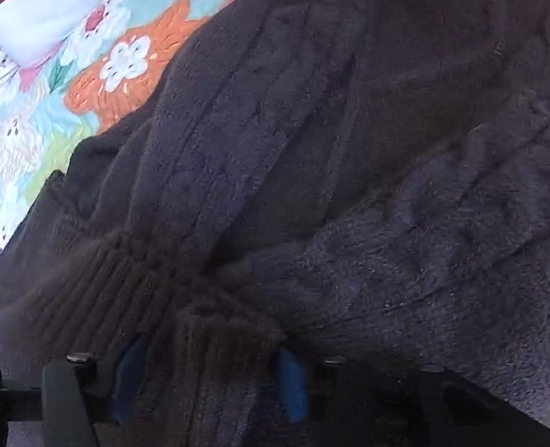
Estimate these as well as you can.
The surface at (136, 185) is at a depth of 0.206 meters.
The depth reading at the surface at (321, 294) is 0.153 meters.
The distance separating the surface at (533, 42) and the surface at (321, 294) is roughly 0.136 meters.
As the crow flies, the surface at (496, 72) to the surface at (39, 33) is 0.561 meters.
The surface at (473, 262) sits 0.120 meters from the camera.
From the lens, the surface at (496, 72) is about 0.157 meters away.
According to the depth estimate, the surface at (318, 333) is 0.146 meters from the camera.
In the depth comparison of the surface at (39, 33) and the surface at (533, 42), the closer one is the surface at (533, 42).
